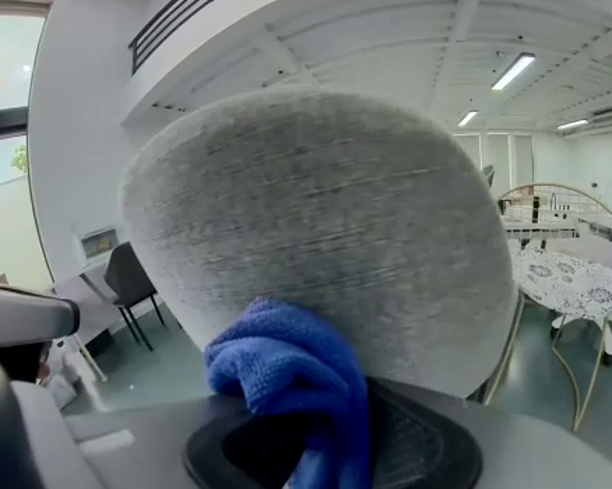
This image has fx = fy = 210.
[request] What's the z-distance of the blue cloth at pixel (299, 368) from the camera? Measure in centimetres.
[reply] 6.8 centimetres
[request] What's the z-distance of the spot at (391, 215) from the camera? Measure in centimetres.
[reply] 7.7 centimetres
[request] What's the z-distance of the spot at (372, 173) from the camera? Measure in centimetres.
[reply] 7.1 centimetres
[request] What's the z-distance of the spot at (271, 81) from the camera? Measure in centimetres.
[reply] 266.9 centimetres
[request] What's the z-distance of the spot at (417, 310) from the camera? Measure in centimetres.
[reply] 9.3 centimetres
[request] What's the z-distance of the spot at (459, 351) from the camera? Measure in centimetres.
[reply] 10.6 centimetres
